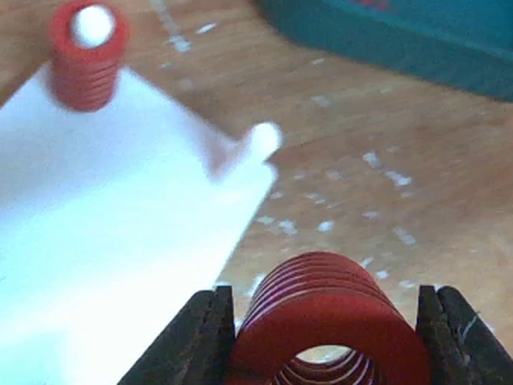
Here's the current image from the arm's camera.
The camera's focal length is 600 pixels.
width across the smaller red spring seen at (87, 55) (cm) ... 2.8
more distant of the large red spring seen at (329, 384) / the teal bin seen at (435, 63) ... teal bin
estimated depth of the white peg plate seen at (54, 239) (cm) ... 24.5
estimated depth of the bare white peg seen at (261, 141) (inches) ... 9.3
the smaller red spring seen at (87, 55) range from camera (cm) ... 23.1
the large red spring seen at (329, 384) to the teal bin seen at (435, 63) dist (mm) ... 267
